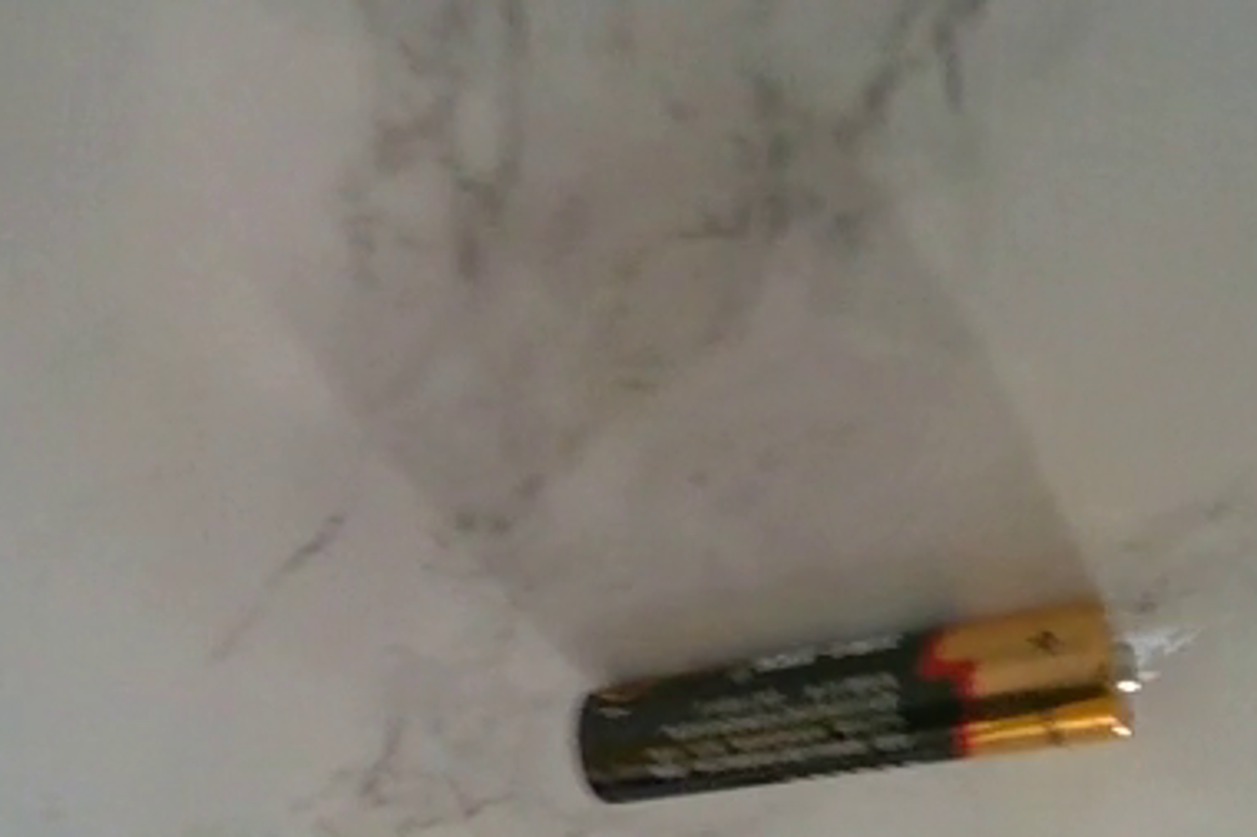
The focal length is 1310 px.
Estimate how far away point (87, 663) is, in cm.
13.3
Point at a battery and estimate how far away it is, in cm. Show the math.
Position in the image: (1017, 683)
Edge pixels: (580, 756), (1125, 666)
Size in the image = √((1125 - 580)² + (756 - 666)²) = 552 px
Physical size ≈ 4.4 cm
Depth = focal length · physical size / size in the image = 1310 · 4.4 / 552 = 10.4 cm
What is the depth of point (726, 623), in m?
0.107
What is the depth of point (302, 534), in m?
0.114
